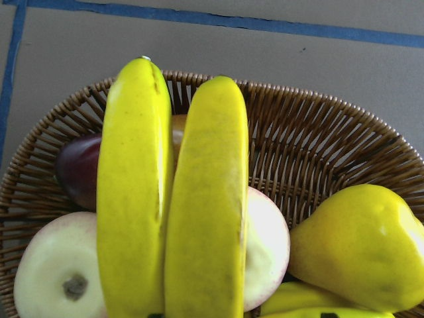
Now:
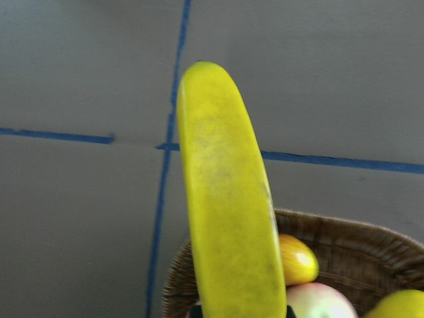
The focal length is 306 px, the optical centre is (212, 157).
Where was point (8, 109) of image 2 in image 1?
out of view
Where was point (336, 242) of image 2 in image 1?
[264, 133]
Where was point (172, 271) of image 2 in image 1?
[8, 178]
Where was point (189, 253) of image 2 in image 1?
[41, 149]
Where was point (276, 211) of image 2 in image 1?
[178, 77]
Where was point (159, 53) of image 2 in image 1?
out of view
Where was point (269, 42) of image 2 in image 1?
out of view
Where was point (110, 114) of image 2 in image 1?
out of view
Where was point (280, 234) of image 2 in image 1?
[184, 116]
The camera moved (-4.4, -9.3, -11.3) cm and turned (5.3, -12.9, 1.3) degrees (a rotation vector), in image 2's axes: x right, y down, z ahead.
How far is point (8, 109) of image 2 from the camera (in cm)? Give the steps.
In image 1: out of view, so can't triangulate
Depth by eye ≈ 50.4 cm
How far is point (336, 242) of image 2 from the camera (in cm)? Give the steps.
In image 1: (264, 133)
Lens distortion: small
With the camera's turn undone = (264, 133) rotated by (-5.3, 12.9, -1.3) degrees = (338, 159)
Parallax in y = 159 - 242 = -83 px
Pixels from centre = 159 - 157 = 2 px
Depth = (focal length × move down - pixels from centre × move ahead) / parallax = (306 × (-9.3) - 2 × (-11.3)) / (-83) = (-2845.8 - (-22.6)) / (-83) = -2823.2 / (-83) = 34.0 cm
